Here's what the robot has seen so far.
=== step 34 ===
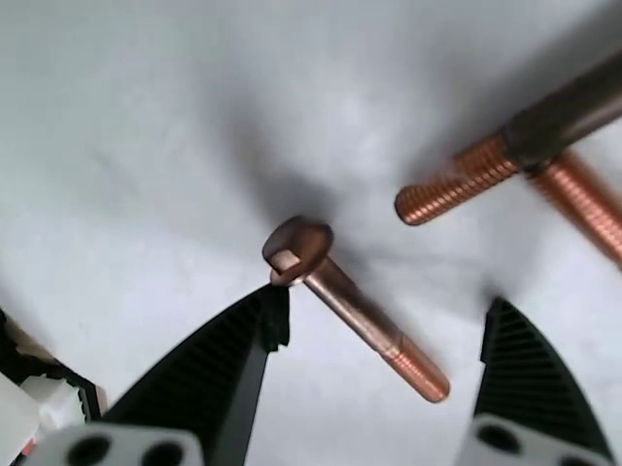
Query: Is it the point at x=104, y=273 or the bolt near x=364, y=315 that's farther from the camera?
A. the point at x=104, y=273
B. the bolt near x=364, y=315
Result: A
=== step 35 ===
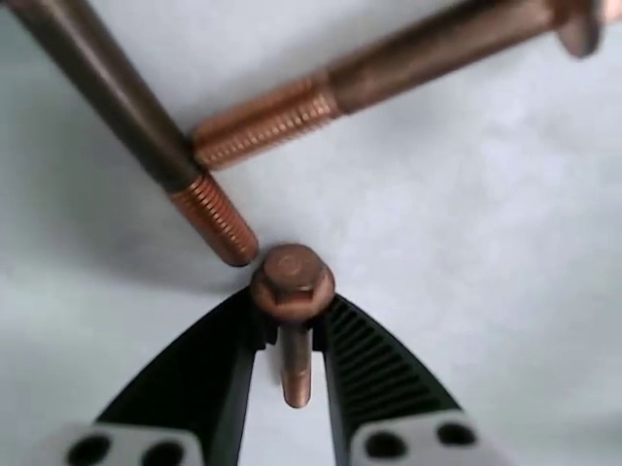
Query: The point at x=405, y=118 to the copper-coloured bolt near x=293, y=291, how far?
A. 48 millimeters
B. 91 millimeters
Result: A
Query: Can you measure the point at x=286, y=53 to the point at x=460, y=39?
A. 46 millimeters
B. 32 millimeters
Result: B
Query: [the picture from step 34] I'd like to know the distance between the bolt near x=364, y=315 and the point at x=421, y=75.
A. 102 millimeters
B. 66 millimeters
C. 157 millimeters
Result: B
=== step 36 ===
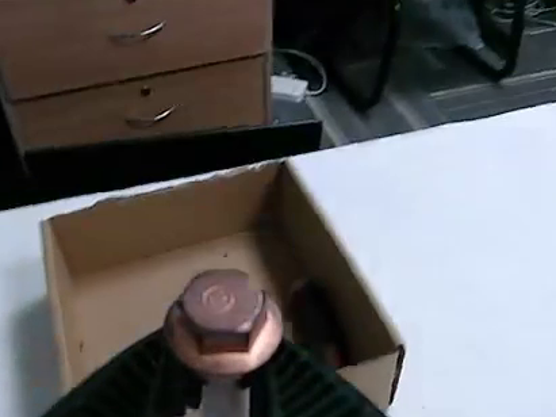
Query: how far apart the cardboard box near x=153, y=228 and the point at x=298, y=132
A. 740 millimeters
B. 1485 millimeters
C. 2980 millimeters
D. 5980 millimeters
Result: A
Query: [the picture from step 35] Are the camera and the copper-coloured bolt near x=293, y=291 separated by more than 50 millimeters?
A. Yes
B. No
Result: A
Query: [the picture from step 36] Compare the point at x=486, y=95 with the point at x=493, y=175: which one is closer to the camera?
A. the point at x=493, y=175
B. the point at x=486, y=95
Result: A
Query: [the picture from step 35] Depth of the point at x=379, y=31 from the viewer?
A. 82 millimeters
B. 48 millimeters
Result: A
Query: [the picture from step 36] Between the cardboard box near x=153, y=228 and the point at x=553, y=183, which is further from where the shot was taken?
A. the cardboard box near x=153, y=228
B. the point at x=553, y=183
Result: B
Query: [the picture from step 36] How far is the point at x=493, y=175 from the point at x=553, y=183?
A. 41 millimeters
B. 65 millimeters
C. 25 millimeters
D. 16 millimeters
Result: A
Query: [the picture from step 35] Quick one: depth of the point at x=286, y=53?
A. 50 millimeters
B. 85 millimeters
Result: B
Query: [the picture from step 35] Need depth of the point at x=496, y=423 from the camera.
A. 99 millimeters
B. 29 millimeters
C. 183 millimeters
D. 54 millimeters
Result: C
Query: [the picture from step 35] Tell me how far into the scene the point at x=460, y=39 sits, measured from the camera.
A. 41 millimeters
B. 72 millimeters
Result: B
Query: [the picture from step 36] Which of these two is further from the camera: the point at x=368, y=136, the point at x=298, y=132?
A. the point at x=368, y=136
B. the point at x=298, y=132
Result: A
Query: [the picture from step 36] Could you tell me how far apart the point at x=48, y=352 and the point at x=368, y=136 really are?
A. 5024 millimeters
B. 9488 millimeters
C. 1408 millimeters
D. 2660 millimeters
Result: C
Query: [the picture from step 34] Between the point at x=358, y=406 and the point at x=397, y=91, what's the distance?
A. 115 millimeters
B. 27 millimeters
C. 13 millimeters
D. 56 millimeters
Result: A
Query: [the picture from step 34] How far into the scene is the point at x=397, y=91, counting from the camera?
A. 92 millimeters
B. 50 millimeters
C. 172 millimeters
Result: A
